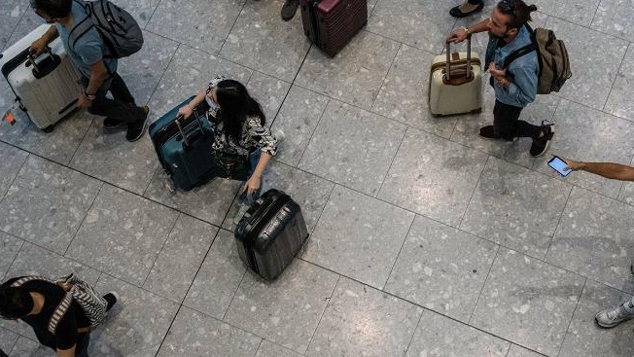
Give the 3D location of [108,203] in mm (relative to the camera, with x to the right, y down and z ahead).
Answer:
(-1630, 197, 7309)

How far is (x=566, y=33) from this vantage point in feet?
25.3

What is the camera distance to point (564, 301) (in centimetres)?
681

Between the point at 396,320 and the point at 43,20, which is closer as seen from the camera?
the point at 396,320

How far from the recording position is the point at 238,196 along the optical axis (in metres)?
7.22

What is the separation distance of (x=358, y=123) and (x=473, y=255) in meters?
1.40

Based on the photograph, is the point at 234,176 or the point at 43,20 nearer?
the point at 234,176

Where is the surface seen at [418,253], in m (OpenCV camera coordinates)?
(0.76, 0.56, 6.99)

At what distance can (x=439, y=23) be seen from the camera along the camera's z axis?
25.7ft

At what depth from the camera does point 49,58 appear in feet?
23.0

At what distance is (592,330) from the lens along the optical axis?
22.1 feet

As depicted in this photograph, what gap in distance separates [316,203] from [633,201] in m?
2.39

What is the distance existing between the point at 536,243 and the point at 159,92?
3241 mm

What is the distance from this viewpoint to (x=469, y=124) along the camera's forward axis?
742 centimetres

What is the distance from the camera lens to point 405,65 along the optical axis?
767 cm

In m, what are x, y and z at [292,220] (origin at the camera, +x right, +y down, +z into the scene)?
(-0.17, 0.29, 6.58)

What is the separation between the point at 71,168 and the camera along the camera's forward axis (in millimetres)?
7468

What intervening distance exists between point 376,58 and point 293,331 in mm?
2375

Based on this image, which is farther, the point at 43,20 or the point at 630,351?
the point at 43,20

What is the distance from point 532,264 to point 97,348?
324cm

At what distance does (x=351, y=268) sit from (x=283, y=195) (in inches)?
32.4
